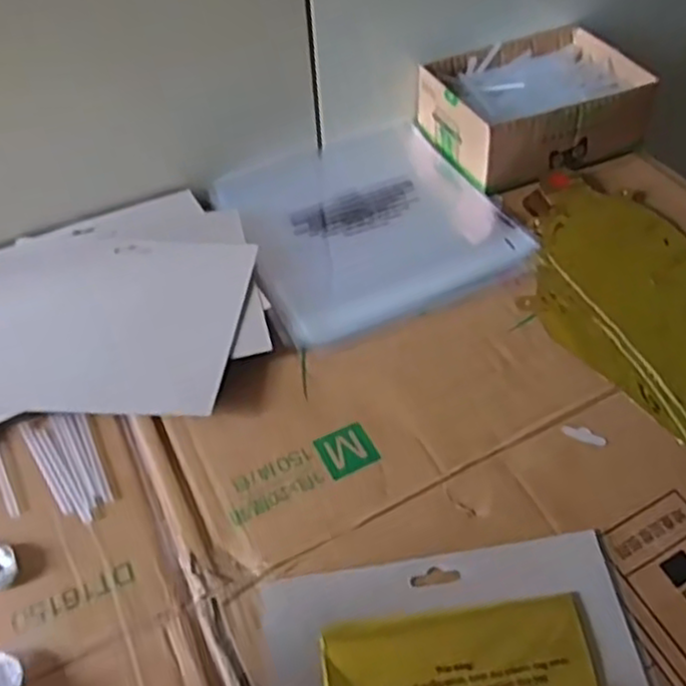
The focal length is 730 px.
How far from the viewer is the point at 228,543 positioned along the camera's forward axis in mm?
436

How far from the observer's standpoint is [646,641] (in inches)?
15.31

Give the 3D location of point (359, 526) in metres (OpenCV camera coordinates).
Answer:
(0.011, 0.107, 0.438)

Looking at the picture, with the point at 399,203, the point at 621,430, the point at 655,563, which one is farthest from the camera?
the point at 399,203

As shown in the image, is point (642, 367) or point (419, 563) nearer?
point (419, 563)

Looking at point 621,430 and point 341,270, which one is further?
point 341,270

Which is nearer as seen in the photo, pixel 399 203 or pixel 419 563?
pixel 419 563

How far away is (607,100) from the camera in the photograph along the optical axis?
2.016 feet

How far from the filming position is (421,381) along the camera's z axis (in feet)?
1.642

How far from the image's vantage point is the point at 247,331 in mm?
523

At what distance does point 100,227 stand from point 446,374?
0.314m

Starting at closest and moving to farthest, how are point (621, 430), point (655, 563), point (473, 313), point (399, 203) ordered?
point (655, 563) < point (621, 430) < point (473, 313) < point (399, 203)

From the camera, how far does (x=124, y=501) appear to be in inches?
18.05

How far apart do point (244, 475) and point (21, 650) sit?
14.4 centimetres

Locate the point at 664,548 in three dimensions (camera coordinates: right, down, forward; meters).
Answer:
(0.189, 0.120, 0.420)

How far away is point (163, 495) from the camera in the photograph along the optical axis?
46.0 centimetres

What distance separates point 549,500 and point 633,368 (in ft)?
0.412

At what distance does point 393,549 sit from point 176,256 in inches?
11.24

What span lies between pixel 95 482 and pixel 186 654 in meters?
0.125

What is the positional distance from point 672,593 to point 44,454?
0.388 metres

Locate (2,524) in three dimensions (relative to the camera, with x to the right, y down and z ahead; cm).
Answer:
(-19.9, 10.5, 45.2)

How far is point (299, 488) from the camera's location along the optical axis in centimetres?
45.6

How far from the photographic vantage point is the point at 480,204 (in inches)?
24.65
